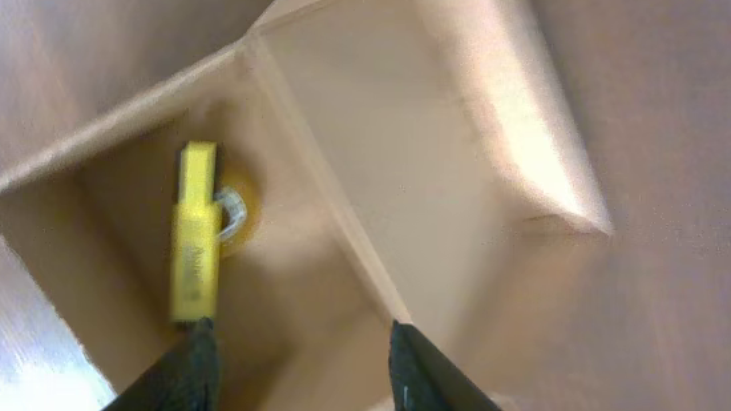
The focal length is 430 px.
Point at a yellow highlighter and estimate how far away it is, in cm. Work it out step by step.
Location: (196, 209)
Edge pixels: (172, 231), (218, 232)
Size in pixels = sqrt((218 - 172)^2 + (232 - 231)^2) = 46 px
Physical size ≈ 2.7 cm
Distance from the camera = focal length * physical size / size in pixels = 430 * 2.7 / 46 = 25.2 cm
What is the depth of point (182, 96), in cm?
22.8
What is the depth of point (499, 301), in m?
0.25
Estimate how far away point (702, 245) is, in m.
0.34
